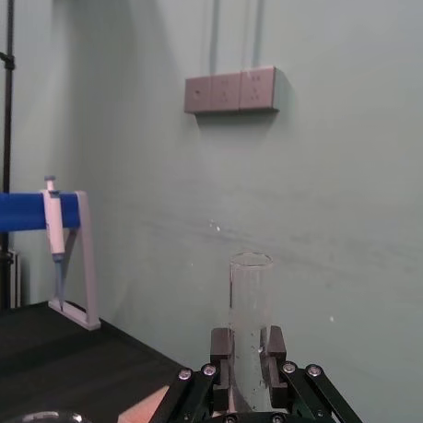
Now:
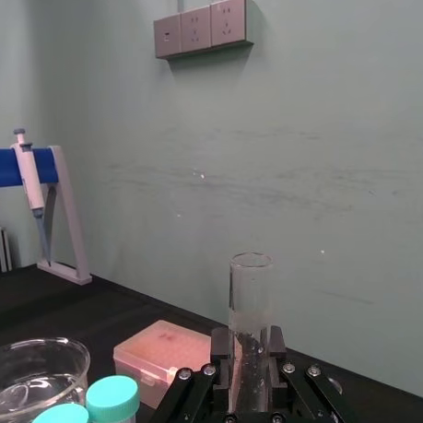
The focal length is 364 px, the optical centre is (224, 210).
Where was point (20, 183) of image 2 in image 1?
[44, 227]
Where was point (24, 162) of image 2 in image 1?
[50, 208]
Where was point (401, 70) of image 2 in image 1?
[420, 152]
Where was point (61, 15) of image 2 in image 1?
[99, 62]
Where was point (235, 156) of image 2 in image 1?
[252, 213]
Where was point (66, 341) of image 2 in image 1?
[80, 419]
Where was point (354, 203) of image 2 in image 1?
[367, 274]
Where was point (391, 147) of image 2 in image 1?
[407, 225]
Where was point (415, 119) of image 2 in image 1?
out of view
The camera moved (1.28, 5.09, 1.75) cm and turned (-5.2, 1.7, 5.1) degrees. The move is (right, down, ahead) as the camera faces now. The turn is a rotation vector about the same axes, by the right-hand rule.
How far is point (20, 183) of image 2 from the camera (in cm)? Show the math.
Match in image 1: (44, 227)
Lens distortion: small
Corrected for the turn = (44, 227) rotated by (5.2, -1.7, -5.1) degrees = (32, 211)
Shift in y = 211 − 183 = 28 px
Pixels from centre = 211 − 210 = 1 px
Depth = (focal length × move down − pixels from centre × move ahead) ÷ shift = (364 × 5.09 − 1 × 1.75) ÷ 28 = (1852.76 − 1.75) ÷ 28 = 1851.01 ÷ 28 = 66.1 cm
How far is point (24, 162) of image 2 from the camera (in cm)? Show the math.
Match in image 1: (50, 208)
Lens distortion: small
Corrected for the turn = (50, 208) rotated by (5.2, -1.7, -5.1) degrees = (35, 191)
Shift in y = 191 − 162 = 29 px
Pixels from centre = 191 − 210 = -19 px
Depth = (focal length × move down − pixels from centre × move ahead) ÷ shift = (364 × 5.09 − (-19) × 1.75) ÷ 29 = (1852.76 − (-33.25)) ÷ 29 = 1886.01 ÷ 29 = 65.0 cm
